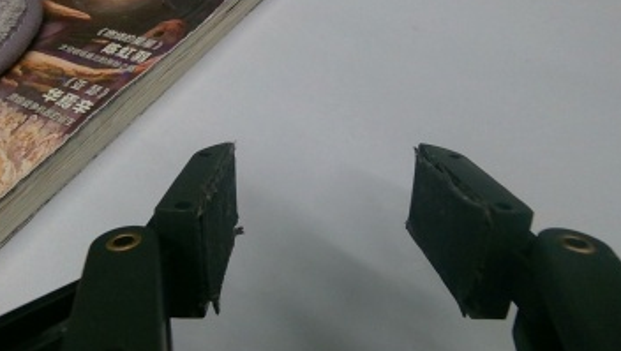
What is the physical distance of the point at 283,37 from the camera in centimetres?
18.7

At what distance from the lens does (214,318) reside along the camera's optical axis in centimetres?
10.9

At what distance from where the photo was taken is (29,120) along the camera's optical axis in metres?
0.129

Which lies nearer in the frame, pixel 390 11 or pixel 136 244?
pixel 136 244

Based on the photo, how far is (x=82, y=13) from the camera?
168 mm

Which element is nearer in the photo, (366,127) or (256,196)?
(256,196)

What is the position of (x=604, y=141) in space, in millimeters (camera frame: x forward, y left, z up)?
(159, -119, 14)

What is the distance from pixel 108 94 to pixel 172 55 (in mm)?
31

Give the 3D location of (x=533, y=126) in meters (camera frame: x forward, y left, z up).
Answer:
(0.162, -0.092, 0.021)

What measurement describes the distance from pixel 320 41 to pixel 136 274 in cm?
15.6

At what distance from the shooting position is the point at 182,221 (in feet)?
0.219

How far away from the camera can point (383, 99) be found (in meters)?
0.166

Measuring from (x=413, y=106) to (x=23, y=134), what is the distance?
0.148 metres

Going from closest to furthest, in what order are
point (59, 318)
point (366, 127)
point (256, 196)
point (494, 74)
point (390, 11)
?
point (59, 318) → point (256, 196) → point (366, 127) → point (494, 74) → point (390, 11)

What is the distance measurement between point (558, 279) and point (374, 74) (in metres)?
0.132

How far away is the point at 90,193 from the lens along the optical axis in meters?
0.129

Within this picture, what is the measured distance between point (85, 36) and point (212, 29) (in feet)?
0.178

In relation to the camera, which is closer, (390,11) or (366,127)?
(366,127)

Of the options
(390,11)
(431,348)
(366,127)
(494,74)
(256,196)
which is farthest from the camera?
(390,11)

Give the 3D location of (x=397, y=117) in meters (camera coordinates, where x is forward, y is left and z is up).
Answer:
(0.160, -0.036, 0.024)

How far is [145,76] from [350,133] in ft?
0.272

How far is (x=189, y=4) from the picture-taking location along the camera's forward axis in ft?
0.570

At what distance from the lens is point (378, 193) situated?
13.7 cm
